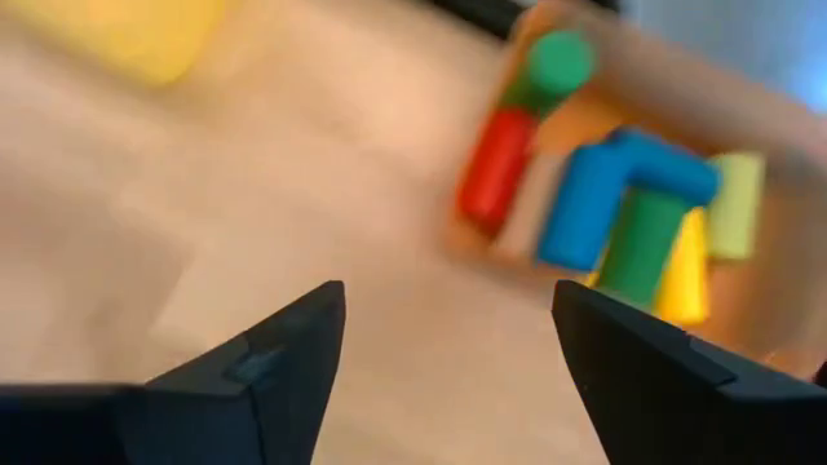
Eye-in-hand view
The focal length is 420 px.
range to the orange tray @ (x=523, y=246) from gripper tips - 92 millimeters.
